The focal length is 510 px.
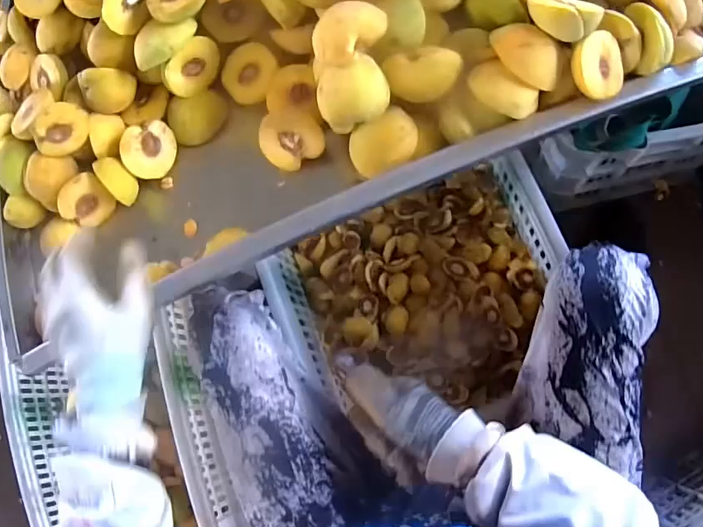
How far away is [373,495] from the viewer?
1.604 ft

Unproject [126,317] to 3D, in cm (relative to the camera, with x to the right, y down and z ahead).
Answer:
(-16.0, 3.7, 33.4)

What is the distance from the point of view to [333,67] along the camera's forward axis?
0.400 metres

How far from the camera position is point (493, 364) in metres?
0.623

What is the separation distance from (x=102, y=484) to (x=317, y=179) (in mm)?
353

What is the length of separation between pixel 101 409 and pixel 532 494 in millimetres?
327

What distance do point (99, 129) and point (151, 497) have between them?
0.376 m

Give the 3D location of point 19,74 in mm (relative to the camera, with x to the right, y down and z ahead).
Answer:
(-415, -233, 496)

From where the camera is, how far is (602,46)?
0.370m

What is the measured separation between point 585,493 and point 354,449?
24.0 centimetres

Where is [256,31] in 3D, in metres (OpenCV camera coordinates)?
(-0.109, -0.255, 0.514)

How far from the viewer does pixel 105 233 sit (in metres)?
0.528

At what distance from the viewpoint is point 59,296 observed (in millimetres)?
330

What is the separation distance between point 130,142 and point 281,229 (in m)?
0.208

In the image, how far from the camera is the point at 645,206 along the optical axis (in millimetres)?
804

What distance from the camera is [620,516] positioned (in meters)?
0.306

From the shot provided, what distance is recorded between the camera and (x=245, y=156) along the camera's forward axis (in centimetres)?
52.3

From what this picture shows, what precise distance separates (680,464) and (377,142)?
722 millimetres
